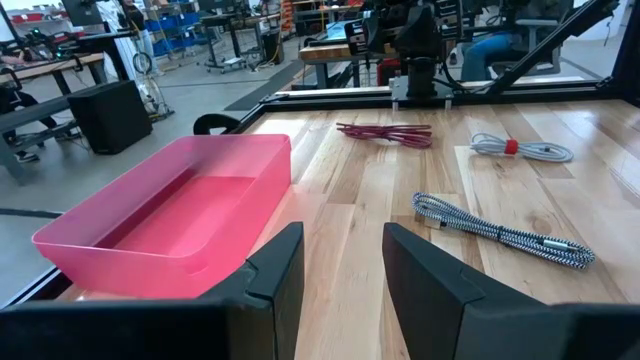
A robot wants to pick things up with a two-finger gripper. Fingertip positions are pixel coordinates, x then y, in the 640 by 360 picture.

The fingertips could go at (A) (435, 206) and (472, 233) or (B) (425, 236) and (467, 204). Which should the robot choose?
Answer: B

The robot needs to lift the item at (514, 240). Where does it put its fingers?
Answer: [[474, 241], [488, 219]]

